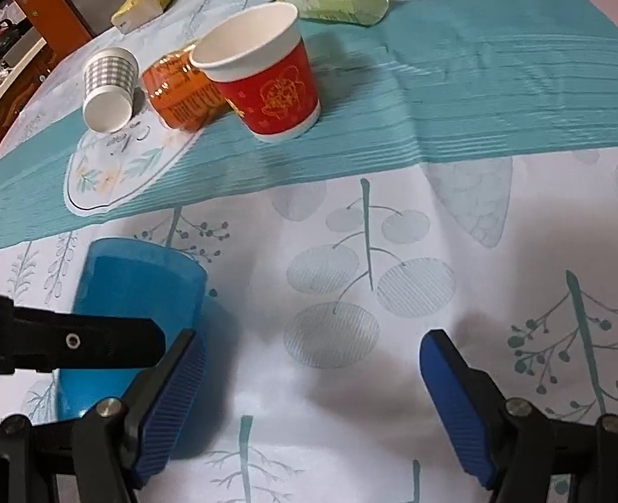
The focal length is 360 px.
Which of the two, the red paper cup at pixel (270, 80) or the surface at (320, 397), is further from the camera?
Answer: red paper cup at pixel (270, 80)
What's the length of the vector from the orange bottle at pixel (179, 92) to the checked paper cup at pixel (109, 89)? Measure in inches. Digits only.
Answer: 4.7
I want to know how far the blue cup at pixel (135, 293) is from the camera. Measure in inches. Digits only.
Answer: 5.6
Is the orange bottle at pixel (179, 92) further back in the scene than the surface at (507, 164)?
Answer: yes
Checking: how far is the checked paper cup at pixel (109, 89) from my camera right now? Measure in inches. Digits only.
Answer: 11.1
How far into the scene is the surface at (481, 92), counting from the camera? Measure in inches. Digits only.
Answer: 7.9
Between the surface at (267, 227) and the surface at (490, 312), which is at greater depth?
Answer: surface at (267, 227)
